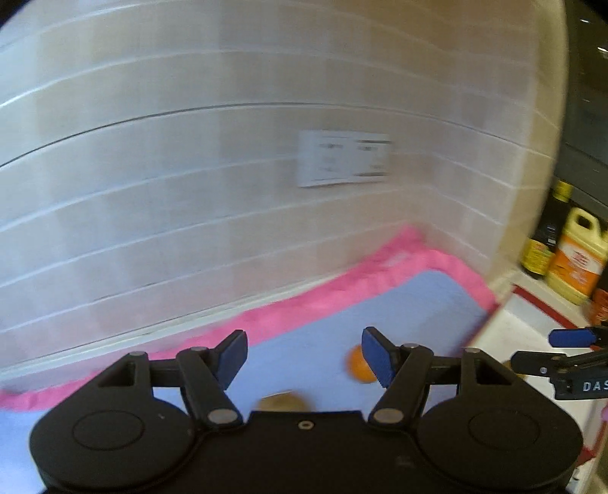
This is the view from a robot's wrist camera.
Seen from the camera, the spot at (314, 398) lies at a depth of 13.6 in.
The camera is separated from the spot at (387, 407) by 2.4 in.
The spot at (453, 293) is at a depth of 19.9 in.
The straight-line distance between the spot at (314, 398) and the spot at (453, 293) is 13.5 in.
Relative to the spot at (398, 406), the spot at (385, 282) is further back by 19.0 in.
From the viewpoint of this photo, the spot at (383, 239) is 22.5 in away.
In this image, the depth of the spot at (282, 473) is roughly 1.7 in.
